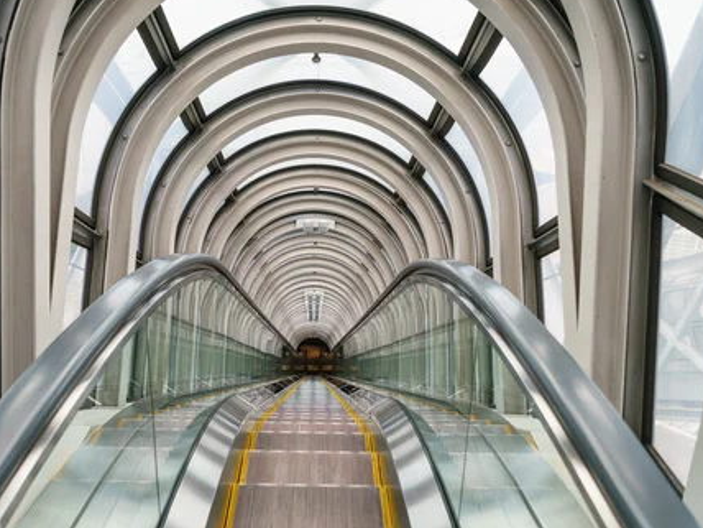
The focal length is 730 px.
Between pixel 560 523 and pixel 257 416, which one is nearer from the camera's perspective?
pixel 560 523

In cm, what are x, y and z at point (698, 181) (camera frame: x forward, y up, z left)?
(557, 62, -261)

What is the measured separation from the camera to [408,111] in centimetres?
1399

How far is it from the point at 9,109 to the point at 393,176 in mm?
11689

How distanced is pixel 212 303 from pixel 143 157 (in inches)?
186

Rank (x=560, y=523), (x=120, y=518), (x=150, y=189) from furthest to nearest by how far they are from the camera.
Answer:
(x=150, y=189) > (x=120, y=518) > (x=560, y=523)

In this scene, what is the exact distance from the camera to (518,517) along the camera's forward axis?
2.49m

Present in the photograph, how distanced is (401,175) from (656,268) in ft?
35.7

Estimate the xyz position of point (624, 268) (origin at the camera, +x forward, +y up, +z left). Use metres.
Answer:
(6.49, -0.04, -2.39)

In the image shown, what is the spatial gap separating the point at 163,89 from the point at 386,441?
7100 mm

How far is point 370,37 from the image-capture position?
11287mm

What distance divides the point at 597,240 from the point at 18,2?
5.59 metres

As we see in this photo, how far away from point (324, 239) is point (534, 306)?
18.1 meters

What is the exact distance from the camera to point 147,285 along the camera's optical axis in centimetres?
303

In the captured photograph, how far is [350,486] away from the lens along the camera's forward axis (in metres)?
4.36

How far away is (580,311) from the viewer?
689cm

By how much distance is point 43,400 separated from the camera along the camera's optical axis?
6.17 ft

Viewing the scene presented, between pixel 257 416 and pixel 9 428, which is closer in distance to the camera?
pixel 9 428

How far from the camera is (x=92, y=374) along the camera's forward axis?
7.32 feet

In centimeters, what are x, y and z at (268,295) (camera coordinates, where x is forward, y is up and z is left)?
(3664, -157, 420)

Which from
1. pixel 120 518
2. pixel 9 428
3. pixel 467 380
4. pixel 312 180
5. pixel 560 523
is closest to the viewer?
pixel 9 428

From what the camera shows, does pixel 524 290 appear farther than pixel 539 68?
Yes

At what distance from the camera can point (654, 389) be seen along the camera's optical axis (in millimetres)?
6435
